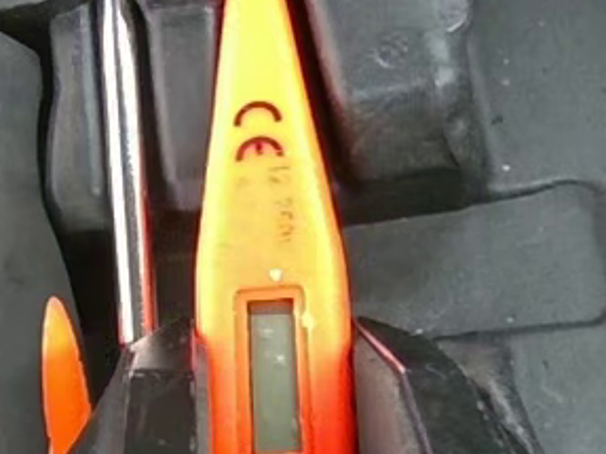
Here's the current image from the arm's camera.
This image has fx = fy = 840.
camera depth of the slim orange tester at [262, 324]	90 mm.
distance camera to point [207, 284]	93 mm.
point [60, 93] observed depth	106 mm.
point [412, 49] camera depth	99 mm.
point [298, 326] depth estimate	90 mm.
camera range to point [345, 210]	107 mm.
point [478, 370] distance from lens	102 mm.
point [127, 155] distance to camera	103 mm.
